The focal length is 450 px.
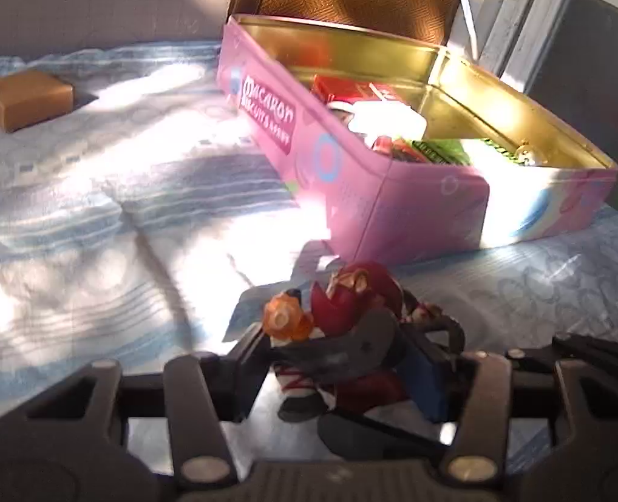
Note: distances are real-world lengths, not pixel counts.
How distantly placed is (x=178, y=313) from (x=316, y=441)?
0.273ft

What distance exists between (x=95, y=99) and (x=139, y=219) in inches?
6.97

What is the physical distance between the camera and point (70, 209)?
0.765 ft

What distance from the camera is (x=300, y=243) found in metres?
0.26

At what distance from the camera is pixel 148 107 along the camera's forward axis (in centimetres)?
35.5

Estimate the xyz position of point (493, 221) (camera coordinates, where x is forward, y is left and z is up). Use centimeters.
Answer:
(28.5, -12.3, 1.9)

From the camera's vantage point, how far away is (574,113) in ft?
1.71

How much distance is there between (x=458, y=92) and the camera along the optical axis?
0.54m

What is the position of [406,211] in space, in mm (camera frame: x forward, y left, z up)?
(240, -52, 21)

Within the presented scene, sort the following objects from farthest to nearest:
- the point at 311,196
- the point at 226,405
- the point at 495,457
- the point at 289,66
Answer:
1. the point at 289,66
2. the point at 311,196
3. the point at 226,405
4. the point at 495,457

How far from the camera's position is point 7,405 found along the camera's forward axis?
0.14 m

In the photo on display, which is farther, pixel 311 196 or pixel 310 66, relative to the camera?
pixel 310 66

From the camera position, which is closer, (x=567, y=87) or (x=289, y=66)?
(x=289, y=66)

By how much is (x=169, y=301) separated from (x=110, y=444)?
0.454ft

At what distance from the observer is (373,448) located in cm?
13.4

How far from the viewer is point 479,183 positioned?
0.25 meters

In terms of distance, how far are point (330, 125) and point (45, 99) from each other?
0.23 m

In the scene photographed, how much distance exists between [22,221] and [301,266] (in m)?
0.16

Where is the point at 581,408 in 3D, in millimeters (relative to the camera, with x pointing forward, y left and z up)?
(73, -52, -31)

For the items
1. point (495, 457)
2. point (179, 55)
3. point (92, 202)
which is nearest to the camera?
point (495, 457)

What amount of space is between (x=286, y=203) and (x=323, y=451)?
167 millimetres

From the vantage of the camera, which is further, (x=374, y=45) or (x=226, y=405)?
(x=374, y=45)

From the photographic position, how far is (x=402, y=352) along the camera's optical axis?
130mm
